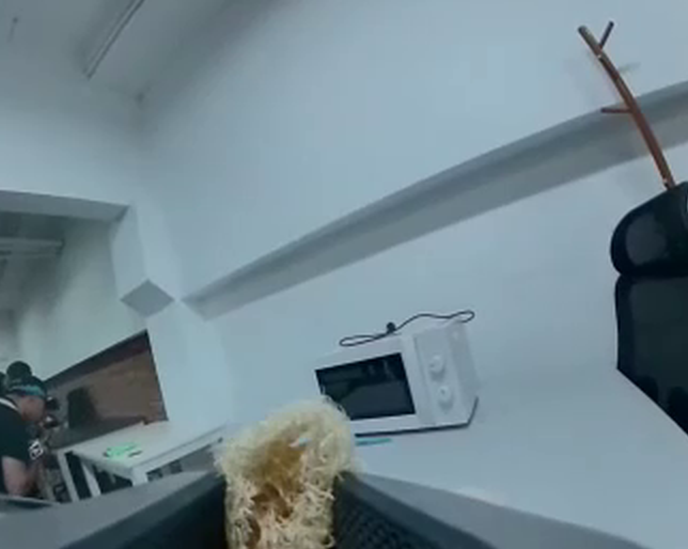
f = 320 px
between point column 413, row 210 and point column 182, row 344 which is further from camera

Point column 182, row 344

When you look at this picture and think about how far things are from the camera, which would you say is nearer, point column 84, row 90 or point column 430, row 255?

Point column 430, row 255

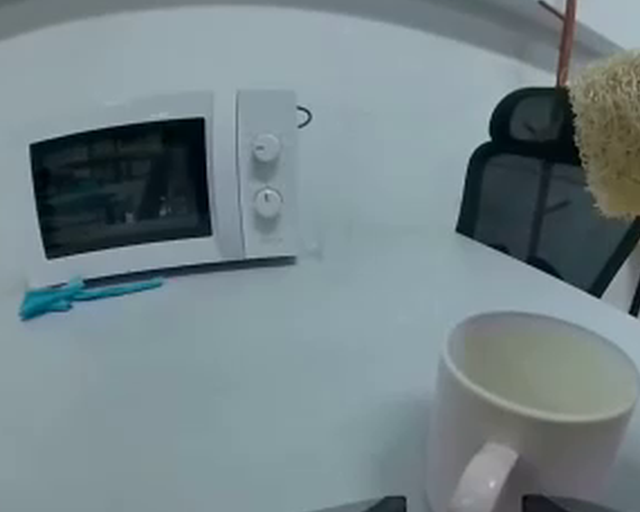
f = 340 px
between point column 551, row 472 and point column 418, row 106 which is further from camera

Point column 418, row 106

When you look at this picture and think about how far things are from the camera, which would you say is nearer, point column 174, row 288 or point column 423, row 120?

Point column 174, row 288

